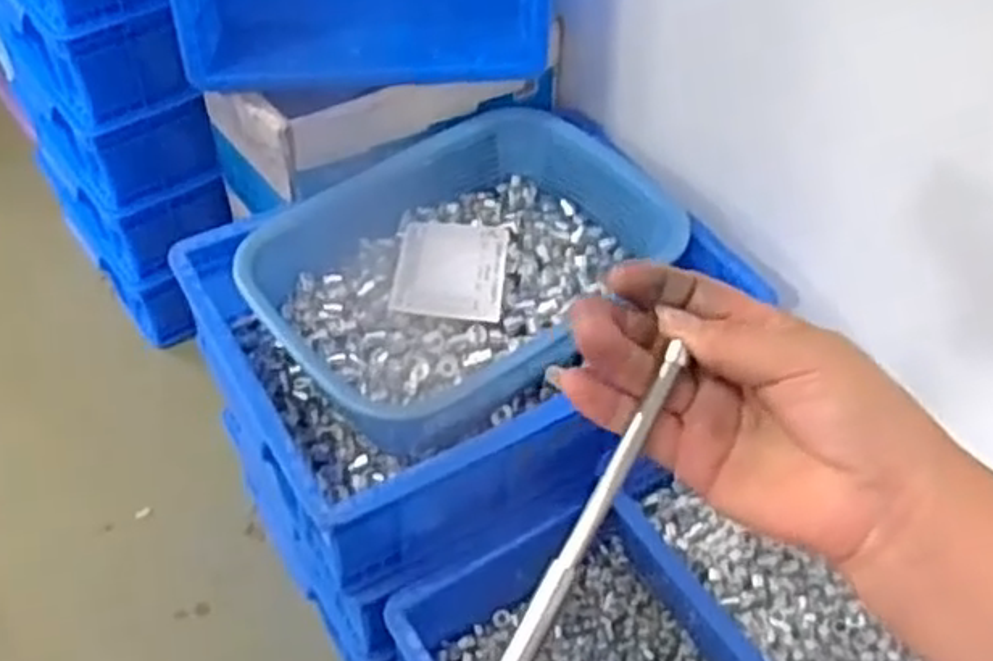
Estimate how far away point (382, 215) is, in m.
0.810
